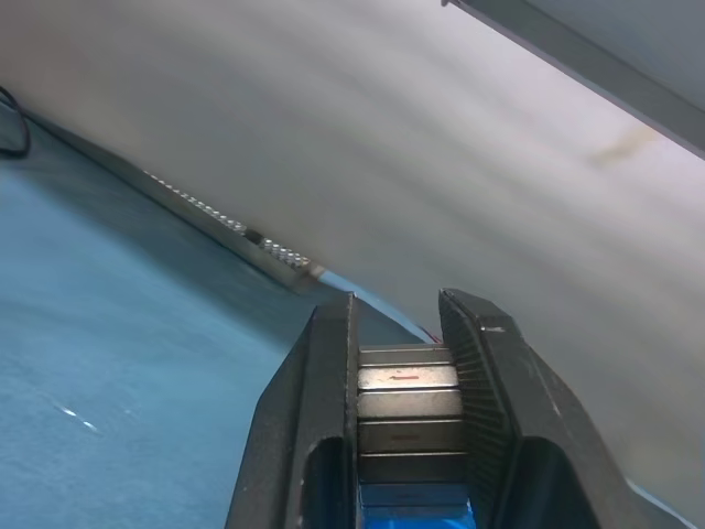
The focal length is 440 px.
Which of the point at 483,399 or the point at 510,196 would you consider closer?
the point at 483,399

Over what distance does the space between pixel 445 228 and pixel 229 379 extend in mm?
396

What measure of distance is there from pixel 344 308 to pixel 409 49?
0.582 metres

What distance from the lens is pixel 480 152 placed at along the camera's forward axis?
0.604 metres

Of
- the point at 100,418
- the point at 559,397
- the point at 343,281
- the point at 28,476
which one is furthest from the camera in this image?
the point at 343,281

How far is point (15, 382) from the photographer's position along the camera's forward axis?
0.811 feet

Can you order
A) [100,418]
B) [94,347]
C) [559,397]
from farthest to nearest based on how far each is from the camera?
[94,347] > [100,418] > [559,397]

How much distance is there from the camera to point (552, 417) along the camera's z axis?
0.198ft

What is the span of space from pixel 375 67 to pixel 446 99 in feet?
0.350

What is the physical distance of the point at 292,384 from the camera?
68 millimetres

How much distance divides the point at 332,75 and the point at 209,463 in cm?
50.6

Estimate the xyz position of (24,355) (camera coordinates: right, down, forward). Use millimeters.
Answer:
(-207, 55, 268)

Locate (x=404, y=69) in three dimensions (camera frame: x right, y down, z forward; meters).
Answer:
(0.069, -0.268, 0.583)

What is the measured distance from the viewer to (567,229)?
61.1 centimetres

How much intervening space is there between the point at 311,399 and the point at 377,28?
0.611 metres

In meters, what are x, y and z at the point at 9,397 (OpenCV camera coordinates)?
(-0.192, 0.072, 0.237)

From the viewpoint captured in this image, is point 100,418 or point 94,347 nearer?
point 100,418

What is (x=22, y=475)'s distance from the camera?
0.204m

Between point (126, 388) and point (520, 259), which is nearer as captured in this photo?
point (126, 388)

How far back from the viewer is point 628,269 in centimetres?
60.7

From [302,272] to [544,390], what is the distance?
60.2cm

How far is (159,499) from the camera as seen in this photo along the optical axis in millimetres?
230

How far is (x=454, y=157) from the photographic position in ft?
1.998
